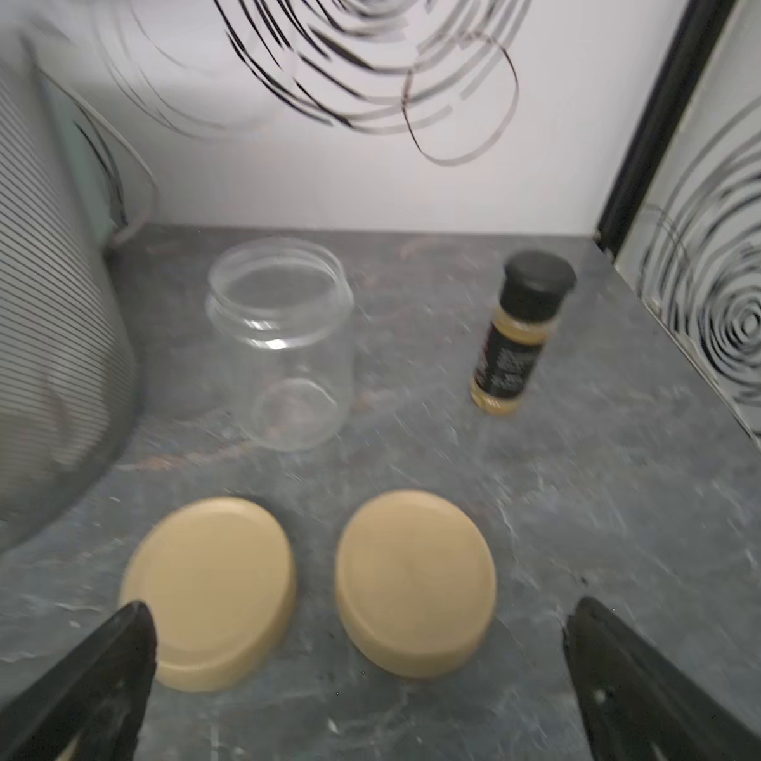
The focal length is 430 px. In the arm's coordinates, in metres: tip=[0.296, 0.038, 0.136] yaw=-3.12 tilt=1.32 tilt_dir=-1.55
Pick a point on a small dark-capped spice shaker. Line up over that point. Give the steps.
Small dark-capped spice shaker: at (541, 278)
Going straight down, the gripper lands at: (359, 753)
Offset right in the picture: about 0.101 m
Offset up in the picture: about 0.183 m
Picture right, in the arm's axes = (cos(yaw), sin(yaw)) = (cos(-3.12), sin(-3.12)) = (-1.000, -0.022)
Picture up, in the arm's axes = (-sin(yaw), cos(yaw)) = (0.022, -1.000)
Move = offset right * picture right + offset up * picture up = 0.101 * (-1.000, -0.022) + 0.183 * (0.022, -1.000) = (-0.097, -0.185) m
Goal = tip + move = (0.296, 0.038) + (-0.097, -0.185) = (0.199, -0.147) m
Length of the move = sqrt((-0.097)^2 + (-0.185)^2) = 0.209 m
Lined up before moving (within 0.02 m)? 0.209 >= 0.02, so no
